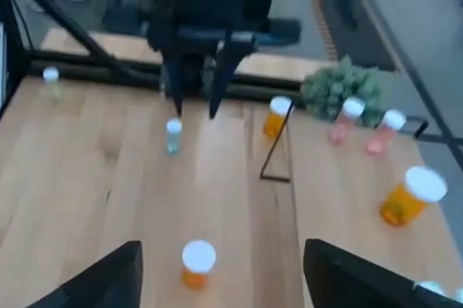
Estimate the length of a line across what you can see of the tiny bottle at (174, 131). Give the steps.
Physical size ≈ 7.1 cm
Edge pixels: (174, 118), (174, 155)
Size in pixels = 155 − 118 = 37 px
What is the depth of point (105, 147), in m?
0.659
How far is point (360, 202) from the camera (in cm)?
45.6
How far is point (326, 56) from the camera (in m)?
2.490
